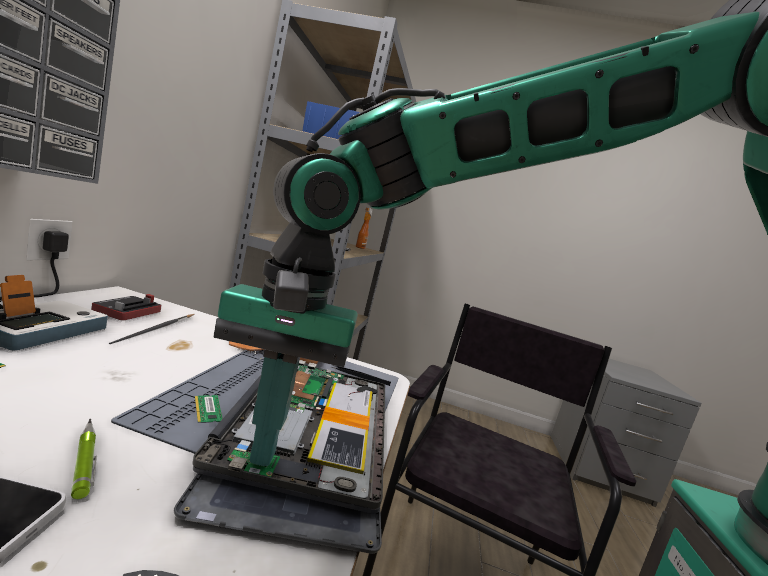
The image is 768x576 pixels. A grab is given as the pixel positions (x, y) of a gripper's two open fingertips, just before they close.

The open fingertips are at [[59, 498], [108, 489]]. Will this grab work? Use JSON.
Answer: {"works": false, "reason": "off_balance"}

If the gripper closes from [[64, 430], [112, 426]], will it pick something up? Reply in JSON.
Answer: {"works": false, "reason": "off_balance"}

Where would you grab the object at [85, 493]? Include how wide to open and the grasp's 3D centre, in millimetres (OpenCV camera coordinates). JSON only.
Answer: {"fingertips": [[62, 460], [107, 454]], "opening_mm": 36, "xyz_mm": [-302, 171, 382]}

